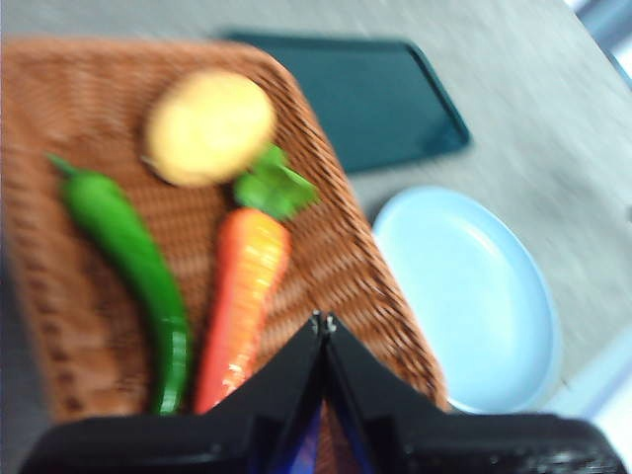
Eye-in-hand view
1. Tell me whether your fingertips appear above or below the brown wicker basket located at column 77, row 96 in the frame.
Below.
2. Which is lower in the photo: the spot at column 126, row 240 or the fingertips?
The fingertips.
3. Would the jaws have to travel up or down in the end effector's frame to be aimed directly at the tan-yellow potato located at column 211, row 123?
up
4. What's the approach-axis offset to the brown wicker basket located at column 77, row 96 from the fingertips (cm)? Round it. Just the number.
18
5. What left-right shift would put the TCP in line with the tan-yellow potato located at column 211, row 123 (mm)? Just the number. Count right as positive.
-68
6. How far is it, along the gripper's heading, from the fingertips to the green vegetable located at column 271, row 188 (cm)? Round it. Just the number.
17
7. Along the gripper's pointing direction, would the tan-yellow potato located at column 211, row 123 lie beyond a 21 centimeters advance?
Nope.
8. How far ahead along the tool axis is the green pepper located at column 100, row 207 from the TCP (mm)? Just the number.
124
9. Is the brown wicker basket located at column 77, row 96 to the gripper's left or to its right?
left
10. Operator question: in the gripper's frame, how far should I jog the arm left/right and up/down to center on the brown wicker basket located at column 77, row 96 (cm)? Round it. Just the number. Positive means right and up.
[-15, 6]
